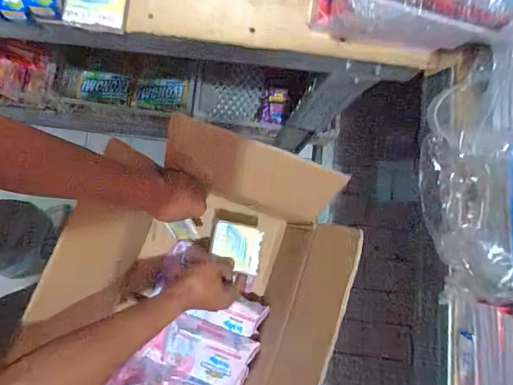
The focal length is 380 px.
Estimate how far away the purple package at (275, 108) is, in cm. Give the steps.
Edges: (278, 87), (269, 124)
Actual size: about 11.2 cm
Size in the image = sqrt((278 - 269)^2 + (124 - 87)^2) = 38 px
Distance = focal length * actual size / size in the image = 380 * 11.2 / 38 = 112.0 cm
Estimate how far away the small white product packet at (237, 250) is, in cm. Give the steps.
Edges: (210, 242), (260, 252)
Actual size: about 8.4 cm
Size in the image = sqrt((260 - 210)^2 + (252 - 242)^2) = 51 px
Distance = focal length * actual size / size in the image = 380 * 8.4 / 51 = 62.6 cm
